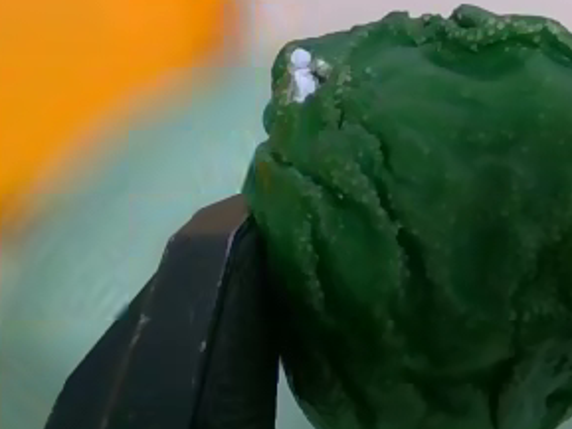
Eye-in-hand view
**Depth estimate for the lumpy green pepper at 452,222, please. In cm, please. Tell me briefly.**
Approximately 7 centimeters.

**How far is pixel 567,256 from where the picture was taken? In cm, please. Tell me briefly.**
I'd estimate 8 centimeters.

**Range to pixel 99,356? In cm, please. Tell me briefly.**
It's about 7 centimeters away.

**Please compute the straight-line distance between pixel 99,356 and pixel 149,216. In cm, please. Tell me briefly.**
Approximately 12 centimeters.

